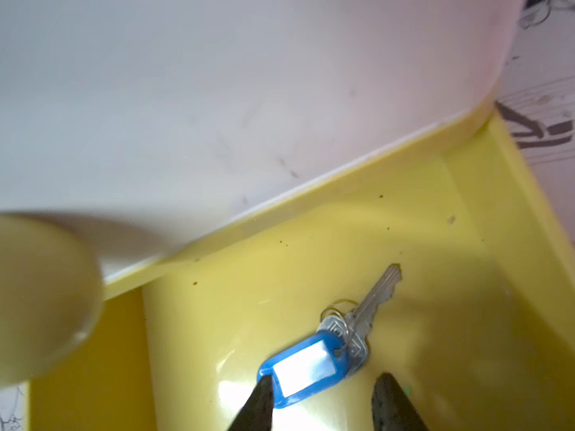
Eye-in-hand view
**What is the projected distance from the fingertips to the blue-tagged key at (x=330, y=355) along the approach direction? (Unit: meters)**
0.023 meters

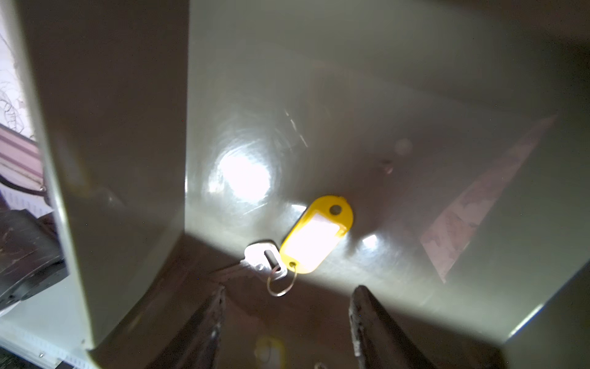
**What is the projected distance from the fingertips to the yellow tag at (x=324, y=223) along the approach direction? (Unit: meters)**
0.019 meters

